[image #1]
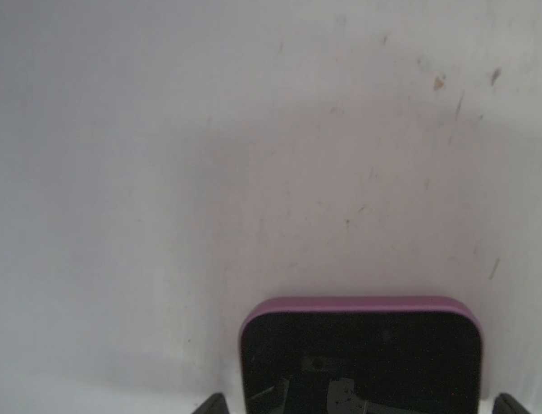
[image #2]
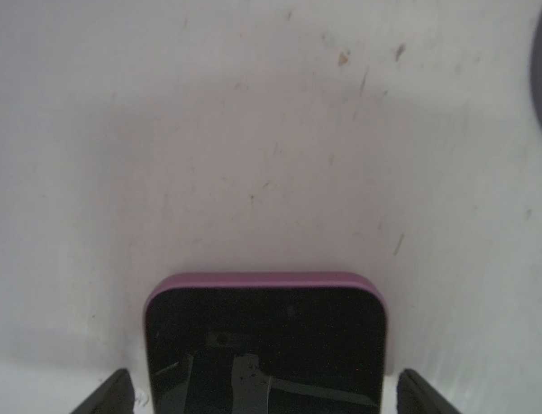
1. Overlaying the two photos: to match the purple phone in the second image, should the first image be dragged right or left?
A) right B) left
B
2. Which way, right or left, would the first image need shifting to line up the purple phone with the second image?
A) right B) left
B
